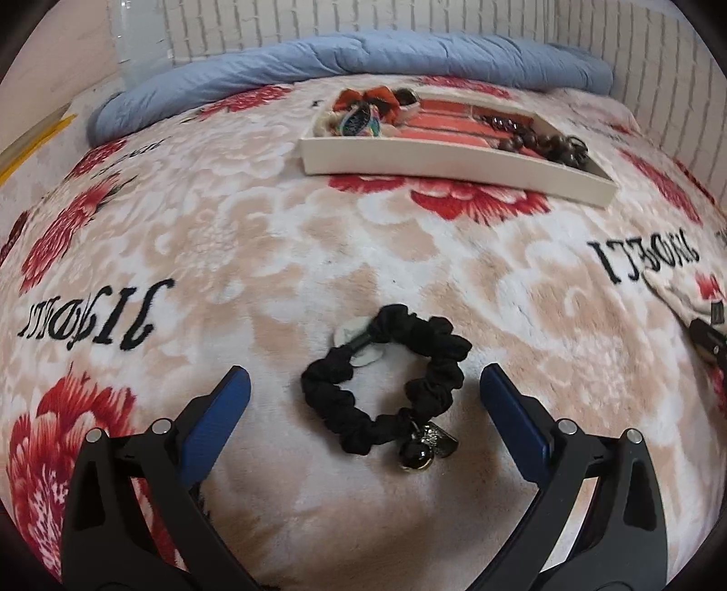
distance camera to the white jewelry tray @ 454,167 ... 0.216m
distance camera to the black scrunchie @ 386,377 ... 0.119m
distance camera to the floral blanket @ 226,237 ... 0.184m
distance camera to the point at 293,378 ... 0.118m
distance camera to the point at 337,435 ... 0.101m
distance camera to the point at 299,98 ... 0.460m
